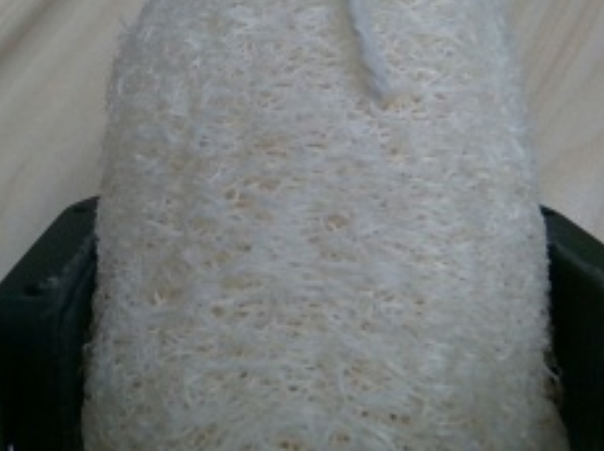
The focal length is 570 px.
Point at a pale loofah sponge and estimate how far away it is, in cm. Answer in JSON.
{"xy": [316, 224], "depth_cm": 5.3}
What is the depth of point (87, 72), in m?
0.158
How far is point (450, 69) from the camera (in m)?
0.059
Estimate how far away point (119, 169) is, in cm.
6.1
